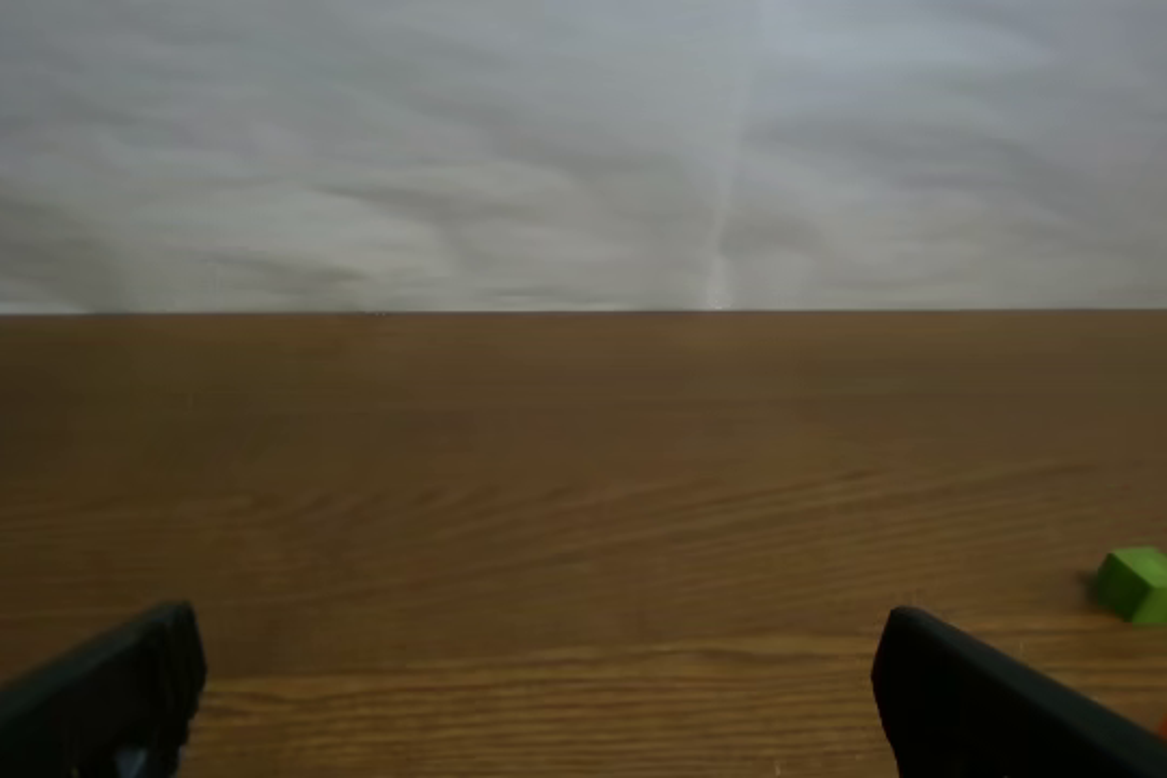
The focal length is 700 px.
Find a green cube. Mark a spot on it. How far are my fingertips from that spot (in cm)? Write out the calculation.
Where the fingertips would meet: at (531, 650), depth: about 9.6 cm
Green cube: at (1146, 586), depth: about 33.6 cm
Forward = object depth - fingertip depth = 33.6 - 9.6 = 24.0 cm
Right of the fingertips: about 29.9 cm
Down from the fingertips: about 5.9 cm
Total distance = sqrt(forward^2 + right^2 + down^2) = sqrt(24.0^2 + 29.9^2 + 5.9^2) = 38.8 cm
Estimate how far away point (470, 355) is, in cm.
56.6
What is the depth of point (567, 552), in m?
0.369
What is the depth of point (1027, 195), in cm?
65.7
